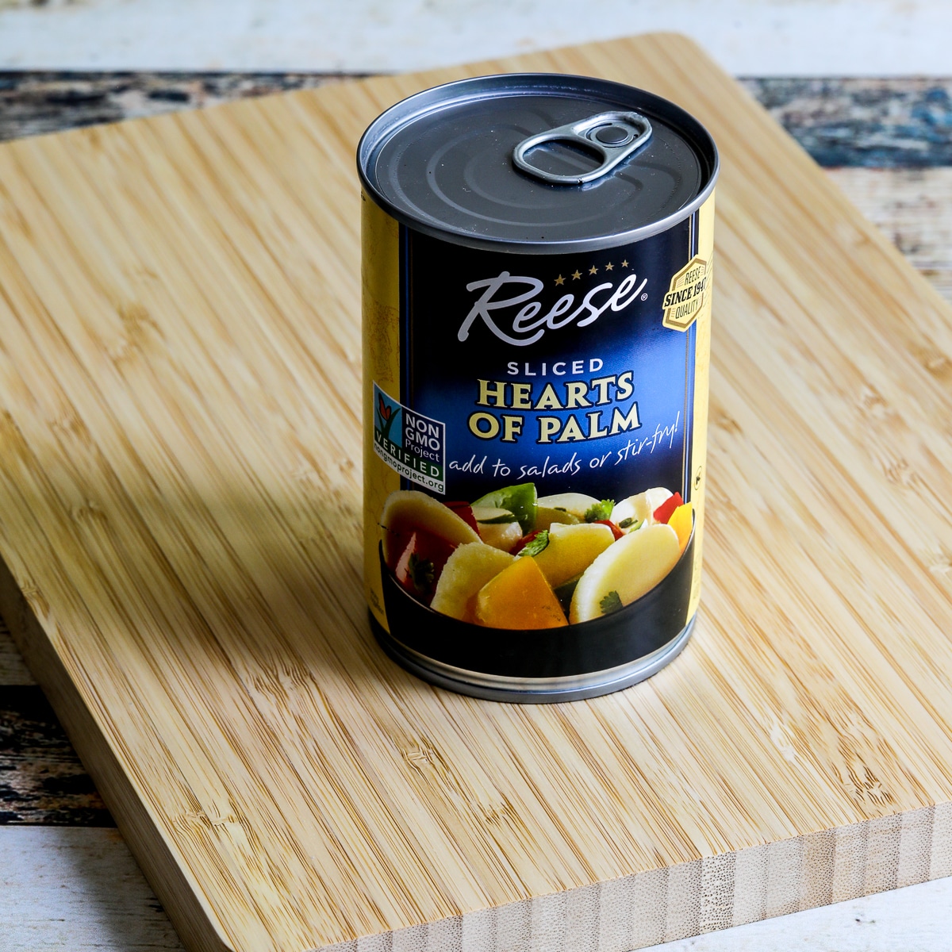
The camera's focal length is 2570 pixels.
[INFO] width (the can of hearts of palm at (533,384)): 2.8 inches
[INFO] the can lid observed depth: 21.4 inches
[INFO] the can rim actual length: 3.0 inches
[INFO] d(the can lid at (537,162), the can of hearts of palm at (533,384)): 1.9 inches
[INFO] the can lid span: 3.0 inches
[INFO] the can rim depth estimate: 22.3 inches
